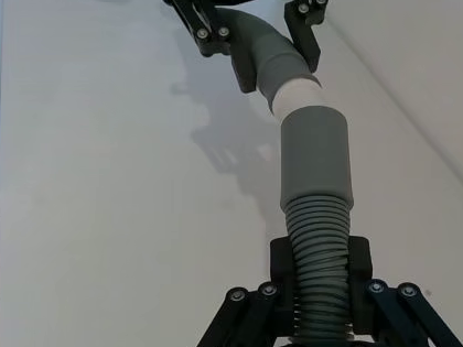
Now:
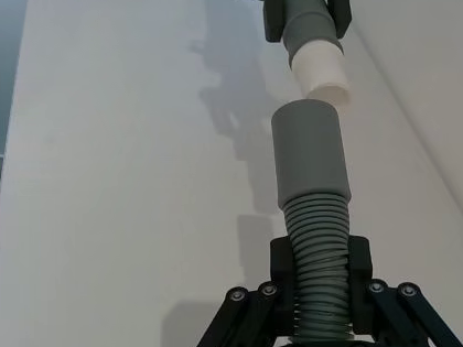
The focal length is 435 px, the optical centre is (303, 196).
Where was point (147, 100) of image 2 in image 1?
[138, 149]
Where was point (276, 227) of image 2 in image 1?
hidden
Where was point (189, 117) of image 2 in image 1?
[181, 159]
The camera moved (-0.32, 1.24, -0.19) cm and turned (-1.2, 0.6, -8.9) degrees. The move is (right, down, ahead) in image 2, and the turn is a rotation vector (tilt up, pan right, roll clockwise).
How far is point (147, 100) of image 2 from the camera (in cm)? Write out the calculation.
Match in image 1: (138, 149)
Lens distortion: small
Corrected for the turn = (138, 149) rotated by (1.2, -0.6, 8.9) degrees = (142, 114)
Disparity in y = 114 − 100 = 14 px
Pixels from centre = 114 − 196 = -82 px
Depth = (focal length × move down − pixels from centre × move ahead) / disparity = (435 × 1.24 − (-82) × (-0.19)) / 14 = (539.4 − 15.58) / 14 = 523.82 / 14 = 37.4 cm
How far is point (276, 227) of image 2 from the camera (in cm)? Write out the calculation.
Match in image 1: hidden, so can't triangulate
Depth ≈ 34.2 cm
